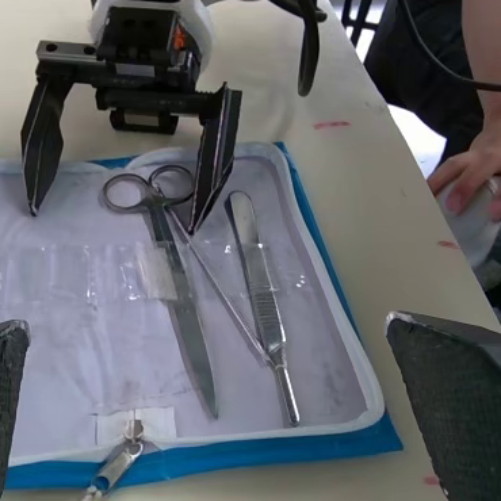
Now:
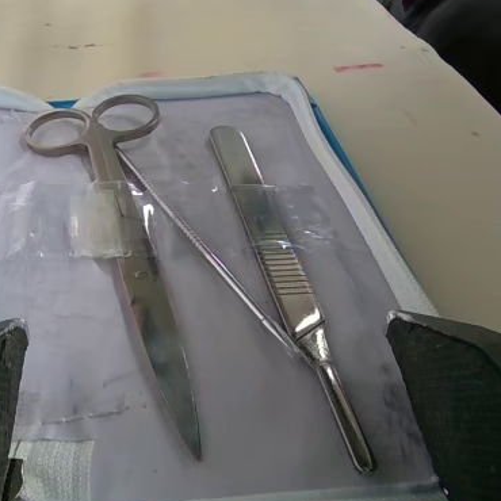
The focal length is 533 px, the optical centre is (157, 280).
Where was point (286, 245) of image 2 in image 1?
[269, 291]
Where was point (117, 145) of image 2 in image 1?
[166, 208]
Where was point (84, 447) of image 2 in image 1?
[168, 410]
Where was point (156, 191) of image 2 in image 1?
[194, 245]
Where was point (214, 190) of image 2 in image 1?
[230, 245]
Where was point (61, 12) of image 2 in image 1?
hidden
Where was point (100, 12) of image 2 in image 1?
hidden
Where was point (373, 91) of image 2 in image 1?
[337, 151]
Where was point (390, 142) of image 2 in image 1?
[344, 203]
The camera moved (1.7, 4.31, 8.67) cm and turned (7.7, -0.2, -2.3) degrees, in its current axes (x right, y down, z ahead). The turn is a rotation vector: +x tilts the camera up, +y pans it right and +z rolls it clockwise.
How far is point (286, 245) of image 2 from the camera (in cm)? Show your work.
Same point in image 1: (269, 291)
Lens distortion: small
With the camera's turn undone = (269, 291) rotated by (-7.7, 0.2, 2.3) degrees = (270, 368)
Shift in y = 368 − 245 = 123 px
Pixels from centre = 368 − 280 = 88 px
Depth = (focal length × move down − pixels from centre × move ahead) ÷ shift = (533 × 4.31 − 88 × 8.67) ÷ 123 = (2297.23 − 762.96) ÷ 123 = 1534.27 ÷ 123 = 12.5 cm
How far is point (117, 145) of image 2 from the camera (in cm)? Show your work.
Same point in image 1: (166, 208)
Lens distortion: small
With the camera's turn undone = (166, 208) rotated by (-7.7, 0.2, 2.3) degrees = (169, 280)
Shift in y = 280 − 145 = 135 px
Pixels from centre = 280 − 280 = 0 px
Depth = (focal length × move down − pixels from centre × move ahead) ÷ shift = (533 × 4.31 − 0 × 8.67) ÷ 135 = (2297.23 − 0) ÷ 135 = 2297.23 ÷ 135 = 17.0 cm
